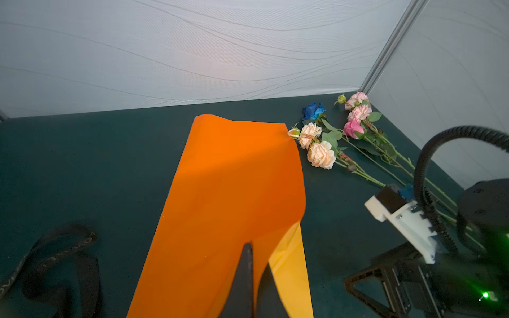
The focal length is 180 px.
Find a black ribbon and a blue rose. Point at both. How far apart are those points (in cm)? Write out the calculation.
Black ribbon: pixel (53, 296), depth ≈ 26.0 cm
Blue rose: pixel (311, 110), depth ≈ 54.1 cm
Offset in the image plane ≈ 56.7 cm
Depth offset = 54.1 - 26.0 = 28.1 cm
Straight-line distance = sqrt(offset in the image plane^2 + depth offset^2) = sqrt(56.7^2 + 28.1^2) = 63.3 cm
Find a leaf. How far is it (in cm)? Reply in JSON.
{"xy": [375, 115], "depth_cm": 56.7}
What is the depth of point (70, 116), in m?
0.482
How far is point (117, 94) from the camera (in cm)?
48.9
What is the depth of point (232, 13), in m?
0.434
